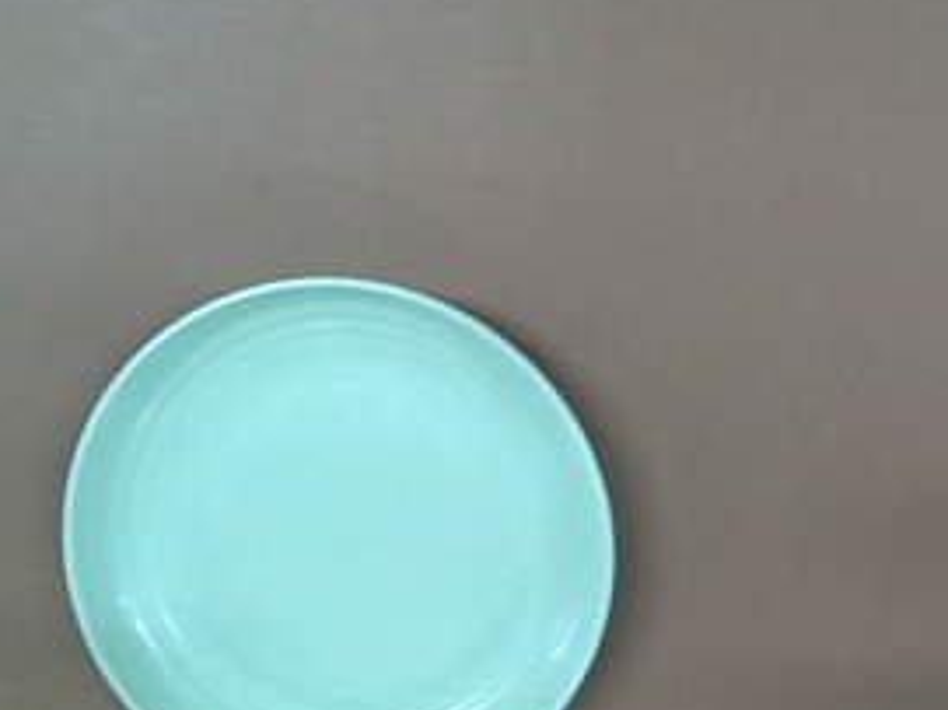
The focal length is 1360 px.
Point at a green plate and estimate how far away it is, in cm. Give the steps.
Location: (337, 519)
Endpoints: (64, 545), (610, 545)
Apparent size = 610 - 64 = 546 px
Real size ≈ 19.8 cm
Depth = focal length · real size / apparent size = 1360 · 19.8 / 546 = 49.3 cm
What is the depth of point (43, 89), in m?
0.486
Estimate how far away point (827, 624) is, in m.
0.517
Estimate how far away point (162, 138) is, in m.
0.489
